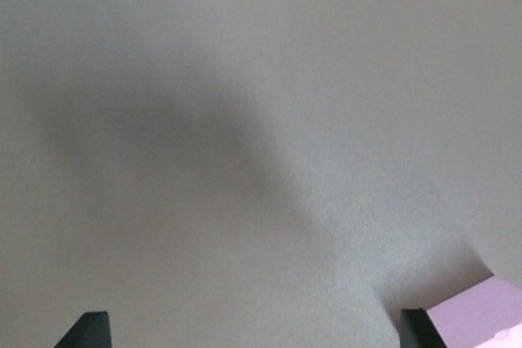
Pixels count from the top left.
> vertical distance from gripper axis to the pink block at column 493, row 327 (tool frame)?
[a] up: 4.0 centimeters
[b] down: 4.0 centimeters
[b]
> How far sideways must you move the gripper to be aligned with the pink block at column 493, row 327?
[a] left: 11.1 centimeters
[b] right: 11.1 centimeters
[b]
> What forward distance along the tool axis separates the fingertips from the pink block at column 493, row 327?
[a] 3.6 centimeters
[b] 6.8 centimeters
[b]
